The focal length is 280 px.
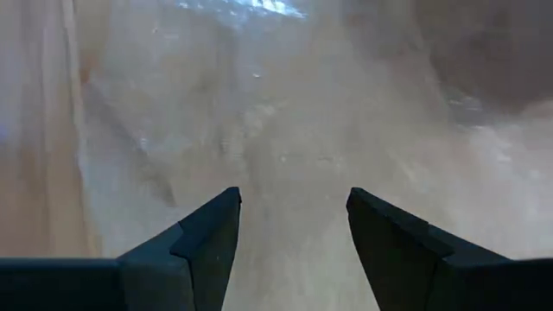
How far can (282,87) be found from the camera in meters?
0.171

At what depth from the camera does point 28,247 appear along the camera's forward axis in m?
0.141

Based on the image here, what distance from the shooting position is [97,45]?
16.6cm

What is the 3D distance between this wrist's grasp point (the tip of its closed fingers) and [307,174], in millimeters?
53

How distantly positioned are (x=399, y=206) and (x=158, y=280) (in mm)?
150

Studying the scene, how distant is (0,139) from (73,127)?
0.037m

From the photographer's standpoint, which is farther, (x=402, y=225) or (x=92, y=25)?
(x=92, y=25)

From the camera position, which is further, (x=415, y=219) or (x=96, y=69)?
(x=96, y=69)

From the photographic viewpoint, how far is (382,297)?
0.266 feet

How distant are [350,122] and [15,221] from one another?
0.622 feet

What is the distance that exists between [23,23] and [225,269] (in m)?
0.194

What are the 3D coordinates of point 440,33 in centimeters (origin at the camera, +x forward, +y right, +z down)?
(18.9, 11.2, -8.4)

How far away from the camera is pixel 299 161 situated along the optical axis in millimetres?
163

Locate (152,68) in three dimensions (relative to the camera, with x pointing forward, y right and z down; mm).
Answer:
(166, -74, -53)

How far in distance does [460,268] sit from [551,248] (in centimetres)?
17.6

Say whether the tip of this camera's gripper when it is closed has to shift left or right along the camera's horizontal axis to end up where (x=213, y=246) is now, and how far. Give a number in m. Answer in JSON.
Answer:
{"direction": "left", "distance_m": 0.027}

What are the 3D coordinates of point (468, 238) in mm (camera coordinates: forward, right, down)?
(163, 113, 48)

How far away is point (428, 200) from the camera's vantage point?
16.5 cm

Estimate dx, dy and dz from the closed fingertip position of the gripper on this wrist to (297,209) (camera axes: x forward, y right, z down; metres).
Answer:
(0.048, 0.001, 0.011)

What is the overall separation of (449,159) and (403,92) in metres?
0.050

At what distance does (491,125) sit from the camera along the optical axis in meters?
0.178

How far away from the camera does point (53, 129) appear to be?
0.154 m

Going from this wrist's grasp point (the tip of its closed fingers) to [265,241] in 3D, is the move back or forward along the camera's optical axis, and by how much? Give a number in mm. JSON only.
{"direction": "forward", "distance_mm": 43}

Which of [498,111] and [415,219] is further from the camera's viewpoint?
[498,111]

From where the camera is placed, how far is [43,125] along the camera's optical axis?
154 mm
